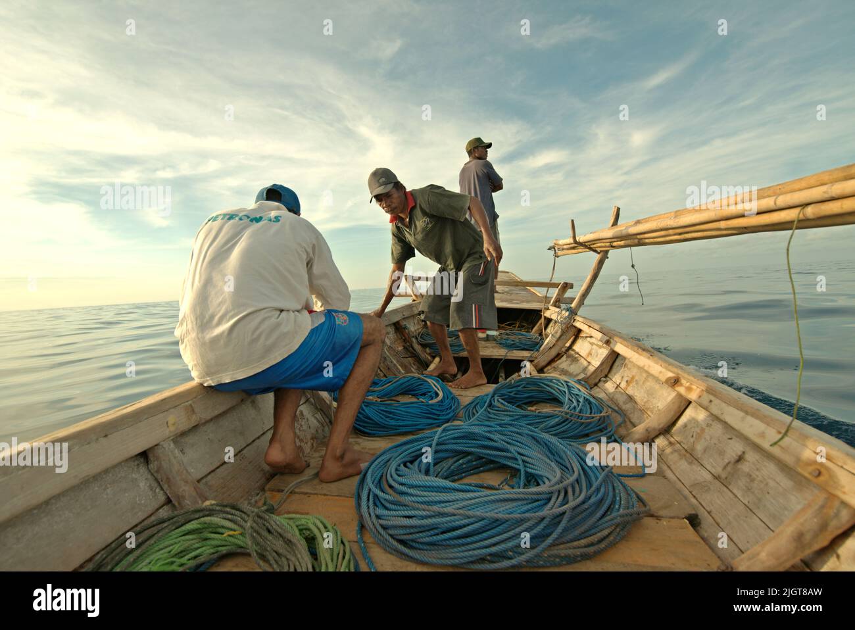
Query: Decide: the coiled blue rope at column 492, row 513 or the standing man in green shirt at column 454, row 257, larger in actual size.
Result: standing man in green shirt
Query: Looking at the sitting man at column 278, row 325, how wide is it? In m, please.
Result: 0.61
Query: What is the depth value of the sitting man at column 278, row 325? In m, please.
Result: 1.66
Query: Give me the range from the camera to the standing man in green shirt at column 454, row 257. In m, please.
Result: 3.41
Query: How far is the coiled blue rope at column 492, row 513 from where the picture was taken? In m, please.
Result: 1.49
